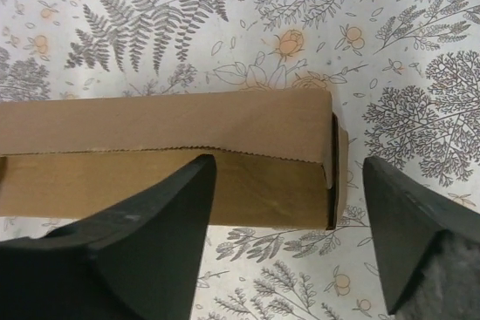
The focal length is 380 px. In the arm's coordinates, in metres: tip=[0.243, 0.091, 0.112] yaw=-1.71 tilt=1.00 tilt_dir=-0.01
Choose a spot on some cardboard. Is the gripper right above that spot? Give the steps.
Cardboard: at (75, 153)
Spot straight below the gripper: (288, 164)
Error right in the picture ≈ -0.082 m
Error up in the picture ≈ 0.005 m
Picture right, in the arm's axes = (cos(yaw), sin(yaw)) = (cos(-1.71), sin(-1.71)) = (-0.139, -0.990)
Picture up, in the arm's axes = (-sin(yaw), cos(yaw)) = (0.990, -0.139)
Move = error right × picture right + error up × picture up = -0.082 × (-0.139, -0.990) + 0.005 × (0.990, -0.139) = (0.016, 0.080) m
New position = tip + move = (0.243, 0.091) + (0.016, 0.080) = (0.259, 0.171) m
Length of the move = √(0.016² + 0.080²) = 0.082 m
Lined up (within 0.02 m)? 0.082 ≥ 0.02, so no
